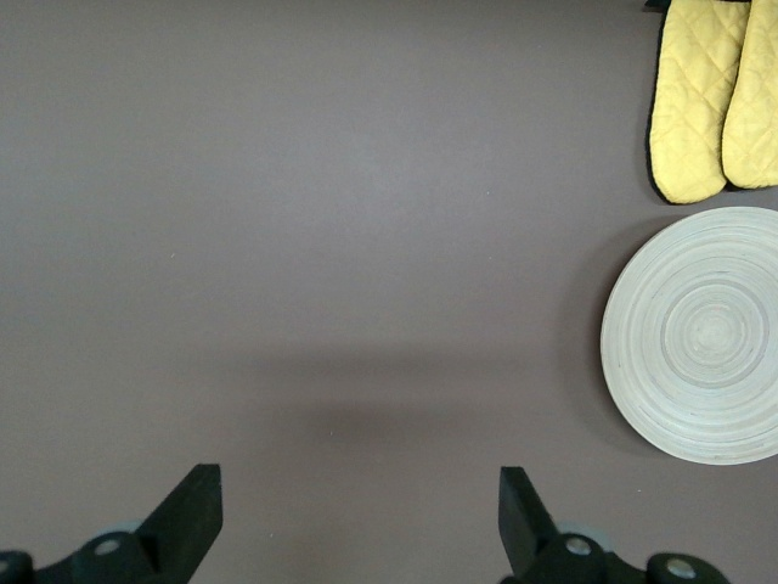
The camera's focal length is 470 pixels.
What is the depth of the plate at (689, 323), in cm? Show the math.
Actual size ~ 28.1 cm
Opposite edges: (689, 217), (689, 459)
Size in the image = 459 - 217 = 242 px
Depth = focal length * actual size / size in the image = 470 * 28.1 / 242 = 54.6 cm
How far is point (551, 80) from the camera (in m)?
0.533
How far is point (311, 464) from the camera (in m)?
0.572
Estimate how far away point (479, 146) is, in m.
0.538
